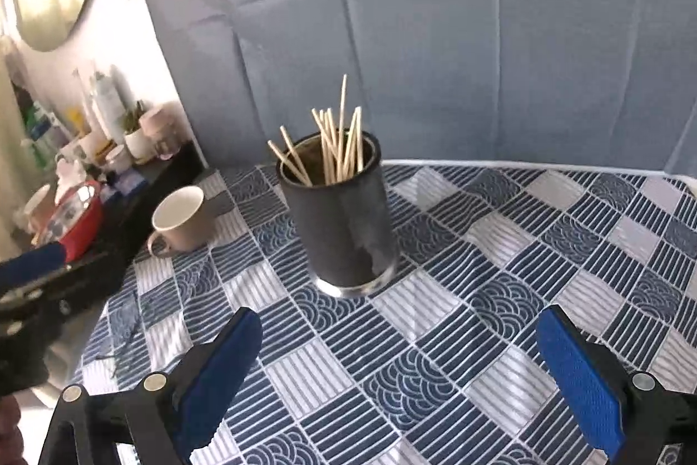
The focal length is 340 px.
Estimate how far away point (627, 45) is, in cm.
36.5
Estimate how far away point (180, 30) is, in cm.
45.5
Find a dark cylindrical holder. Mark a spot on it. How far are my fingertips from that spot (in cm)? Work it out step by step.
Where the fingertips would meet: pixel (396, 307), depth ≈ 12.9 cm
Dark cylindrical holder: pixel (344, 226), depth ≈ 33.3 cm
Forward = object depth - fingertip depth = 33.3 - 12.9 = 20.4 cm
Right of the fingertips ≈ -4.9 cm
Down from the fingertips ≈ -2.3 cm
Distance = sqrt(forward^2 + right^2 + down^2) = sqrt(20.4^2 + (-4.9)^2 + (-2.3)^2) = 21.1 cm
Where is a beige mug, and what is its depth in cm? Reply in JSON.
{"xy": [180, 234], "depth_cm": 43.9}
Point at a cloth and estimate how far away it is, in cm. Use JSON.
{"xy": [403, 420], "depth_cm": 28.8}
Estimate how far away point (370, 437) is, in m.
0.276
